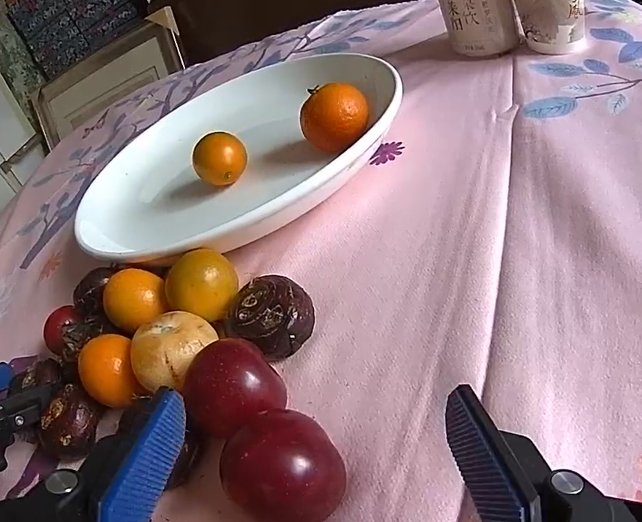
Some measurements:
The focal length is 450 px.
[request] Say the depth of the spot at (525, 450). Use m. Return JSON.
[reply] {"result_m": 0.081}
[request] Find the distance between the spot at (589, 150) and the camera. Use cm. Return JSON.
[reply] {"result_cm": 20.6}
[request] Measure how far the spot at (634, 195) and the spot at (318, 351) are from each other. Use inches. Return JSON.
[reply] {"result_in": 6.5}
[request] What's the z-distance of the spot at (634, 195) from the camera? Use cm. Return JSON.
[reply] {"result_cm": 17.3}
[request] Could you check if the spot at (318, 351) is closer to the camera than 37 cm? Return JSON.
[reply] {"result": true}
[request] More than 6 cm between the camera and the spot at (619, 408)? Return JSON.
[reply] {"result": true}
